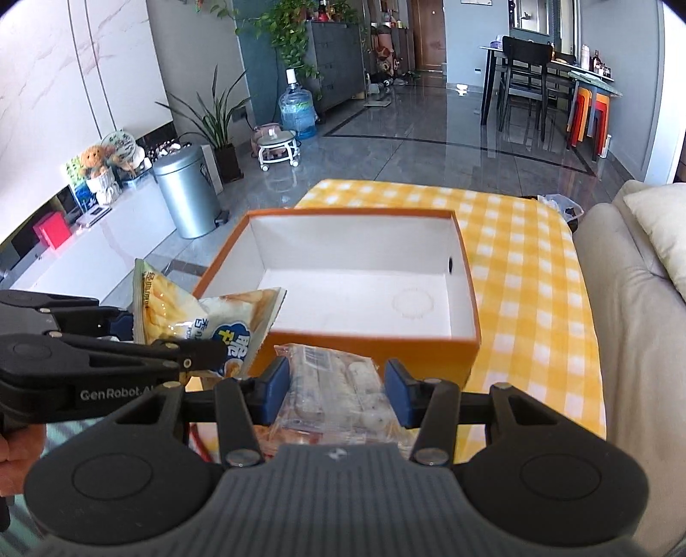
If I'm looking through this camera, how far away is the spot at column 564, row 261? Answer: 47.3 cm.
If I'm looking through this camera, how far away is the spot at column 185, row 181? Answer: 122.2 cm.
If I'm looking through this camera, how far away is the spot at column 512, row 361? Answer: 35.2 cm.
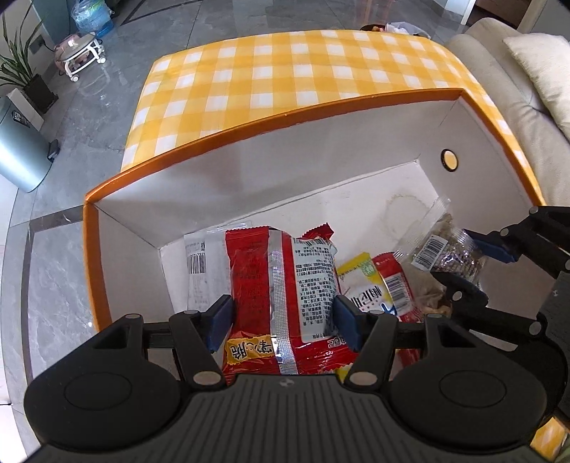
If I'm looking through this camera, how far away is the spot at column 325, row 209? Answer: 24.2 cm.
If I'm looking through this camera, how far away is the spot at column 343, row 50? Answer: 33.0 cm.
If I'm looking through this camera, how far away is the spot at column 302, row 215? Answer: 24.1 cm.
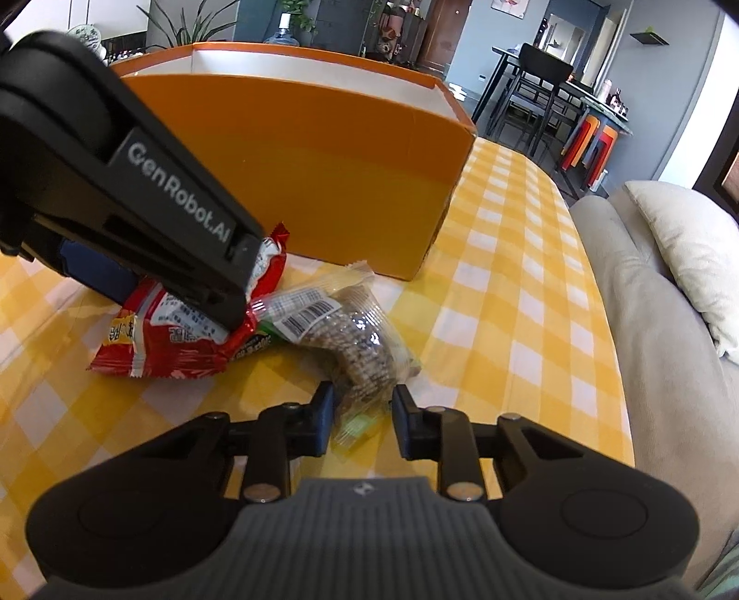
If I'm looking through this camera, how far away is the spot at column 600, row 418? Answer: 19.5 cm.
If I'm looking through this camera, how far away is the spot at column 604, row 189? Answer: 213.3 cm.
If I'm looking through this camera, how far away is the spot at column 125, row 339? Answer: 12.6 cm.
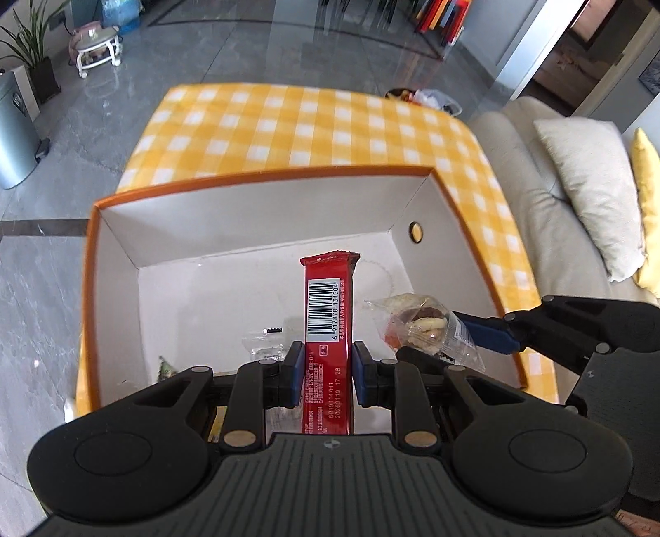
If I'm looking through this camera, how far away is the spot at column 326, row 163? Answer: 38.4 cm.
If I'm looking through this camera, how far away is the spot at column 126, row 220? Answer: 20.1 cm.
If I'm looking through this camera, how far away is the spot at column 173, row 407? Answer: 6.6 cm.
